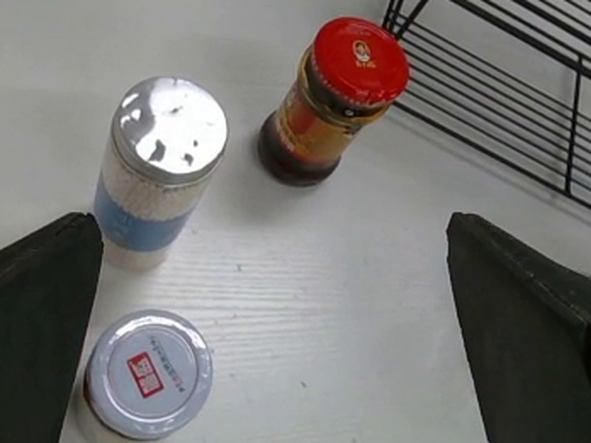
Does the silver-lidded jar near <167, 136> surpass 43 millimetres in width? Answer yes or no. yes
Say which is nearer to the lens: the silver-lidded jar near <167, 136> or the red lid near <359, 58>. the silver-lidded jar
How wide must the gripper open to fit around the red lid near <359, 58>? 64 millimetres
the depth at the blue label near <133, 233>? 379 millimetres
